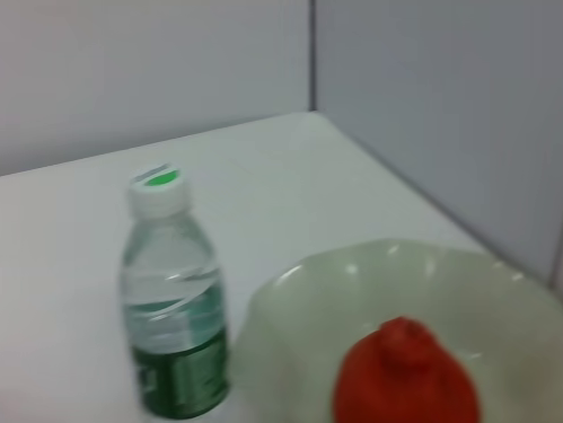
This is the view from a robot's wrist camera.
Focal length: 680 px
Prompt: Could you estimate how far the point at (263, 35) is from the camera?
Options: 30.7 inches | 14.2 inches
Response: 30.7 inches

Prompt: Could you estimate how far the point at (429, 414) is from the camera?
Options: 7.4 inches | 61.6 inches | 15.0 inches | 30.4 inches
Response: 15.0 inches

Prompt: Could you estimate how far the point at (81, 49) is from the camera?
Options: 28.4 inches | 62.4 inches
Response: 28.4 inches

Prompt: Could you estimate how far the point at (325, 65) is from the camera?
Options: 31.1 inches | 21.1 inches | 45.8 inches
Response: 31.1 inches

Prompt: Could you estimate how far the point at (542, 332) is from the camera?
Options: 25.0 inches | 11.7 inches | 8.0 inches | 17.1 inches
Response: 17.1 inches

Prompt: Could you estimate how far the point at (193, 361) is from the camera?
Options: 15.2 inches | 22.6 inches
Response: 15.2 inches

